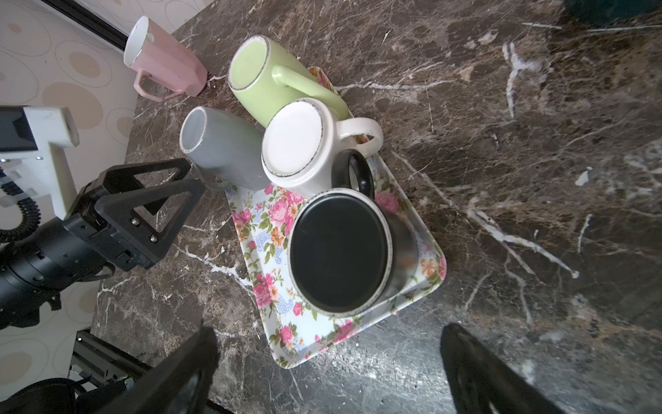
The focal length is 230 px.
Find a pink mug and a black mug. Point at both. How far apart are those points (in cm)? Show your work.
Pink mug: pixel (157, 56), depth ≈ 38.6 cm
Black mug: pixel (352, 255), depth ≈ 14.8 cm
Difference in the image plane ≈ 40.2 cm
Depth difference = 38.6 − 14.8 = 23.8 cm
Distance = √(difference in the image plane² + depth difference²) = √(40.2² + 23.8²) = 46.7 cm
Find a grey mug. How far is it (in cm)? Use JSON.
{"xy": [219, 140], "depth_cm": 25.3}
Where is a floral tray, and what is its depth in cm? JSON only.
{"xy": [302, 332], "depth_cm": 26.4}
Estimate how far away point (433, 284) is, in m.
0.20
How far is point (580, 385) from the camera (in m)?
0.16
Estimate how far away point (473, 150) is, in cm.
21.3
